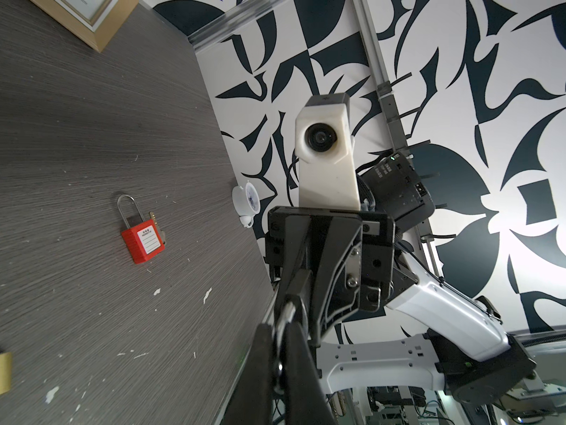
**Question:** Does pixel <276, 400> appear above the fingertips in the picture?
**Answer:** no

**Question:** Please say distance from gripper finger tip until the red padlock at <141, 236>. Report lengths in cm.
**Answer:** 28.2

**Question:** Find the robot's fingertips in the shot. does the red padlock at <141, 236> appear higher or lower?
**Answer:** higher

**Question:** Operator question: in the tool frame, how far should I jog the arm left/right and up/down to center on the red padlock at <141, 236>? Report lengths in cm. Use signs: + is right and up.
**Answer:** [-17.5, -9.0]

